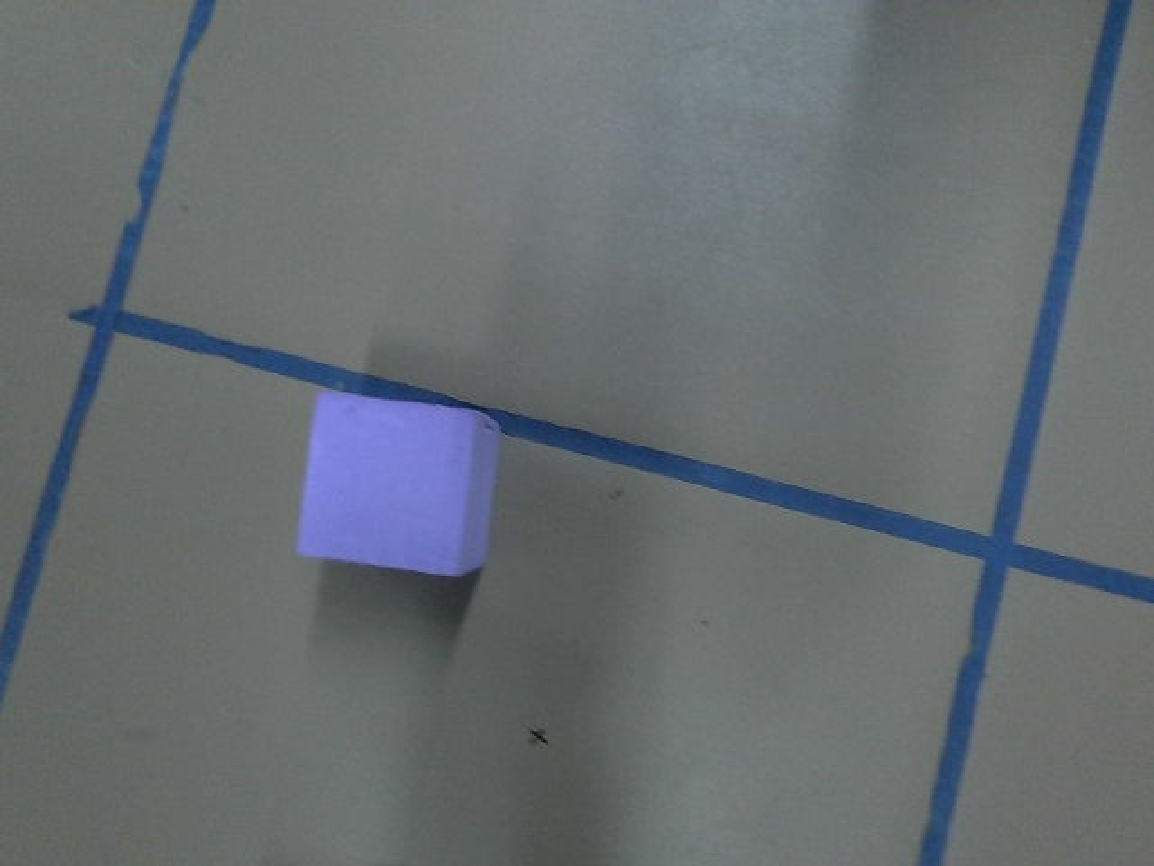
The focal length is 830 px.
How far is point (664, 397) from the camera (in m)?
0.358
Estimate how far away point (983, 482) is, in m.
0.348
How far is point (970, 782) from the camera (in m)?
0.338
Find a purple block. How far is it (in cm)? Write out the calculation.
Pixel: (402, 473)
Edge pixels: (389, 567), (411, 403)
Apparent span = sqrt((411 - 389)^2 + (567 - 403)^2) = 165 px
True span: about 5.9 cm
Distance from the camera = focal length * true span / apparent span = 830 * 5.9 / 165 = 29.7 cm
